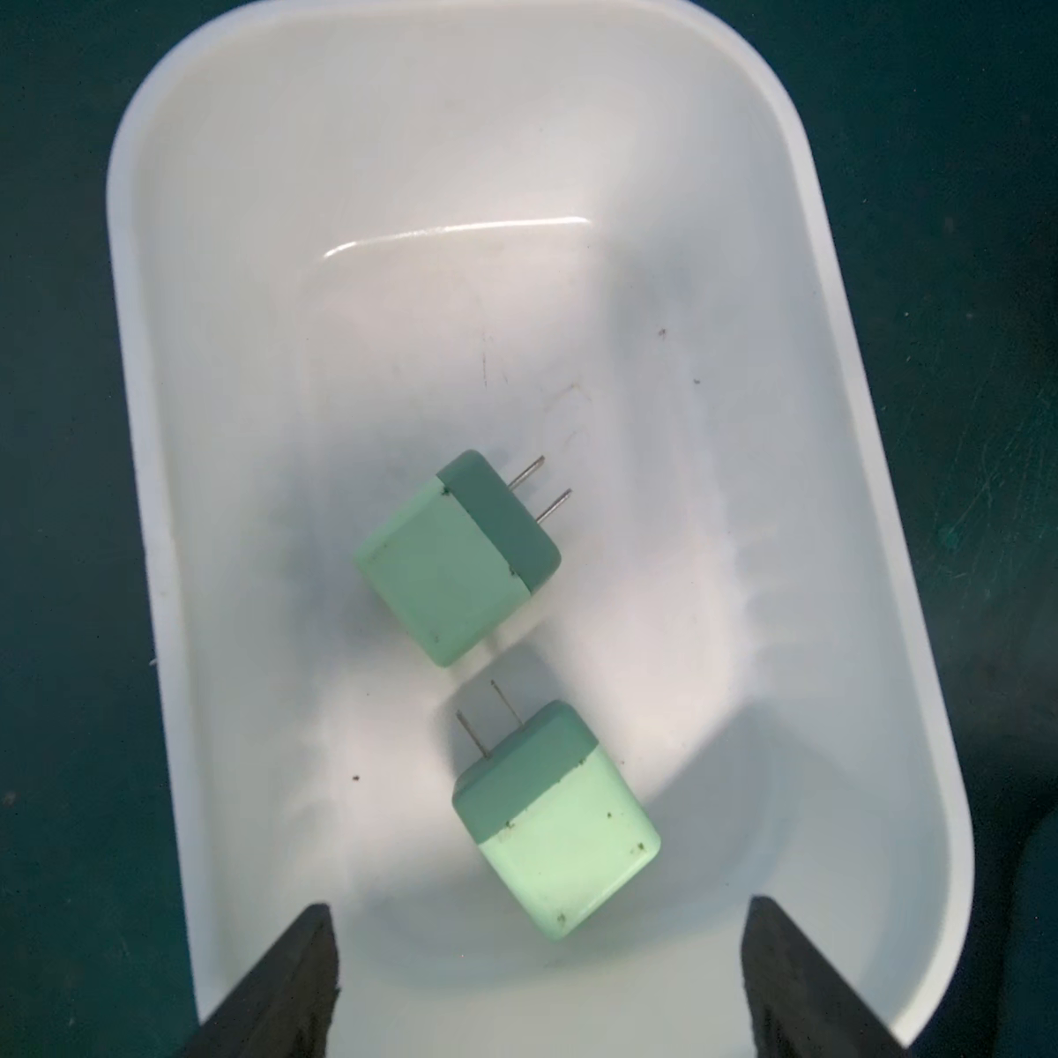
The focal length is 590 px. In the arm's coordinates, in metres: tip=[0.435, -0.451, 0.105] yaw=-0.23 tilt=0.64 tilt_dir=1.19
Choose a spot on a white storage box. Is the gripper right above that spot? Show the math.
White storage box: at (134, 367)
Going straight down, the gripper lands at: (516, 804)
Gap right in the picture ≈ -0.081 m
Gap up in the picture ≈ 0.091 m
Picture right, in the arm's axes = (cos(yaw), sin(yaw)) = (cos(-0.23), sin(-0.23)) = (0.974, -0.228)
Picture up, in the arm's axes = (-sin(yaw), cos(yaw)) = (0.228, 0.974)
Move = gap right × picture right + gap up × picture up = -0.081 × (0.974, -0.228) + 0.091 × (0.228, 0.974) = (-0.058, 0.107) m
Goal = tip + move = (0.435, -0.451) + (-0.058, 0.107) = (0.377, -0.344) m
Length of the move = √((-0.058)² + 0.107²) = 0.122 m
Lined up (within 0.02 m)? 0.122 ≥ 0.02, so no
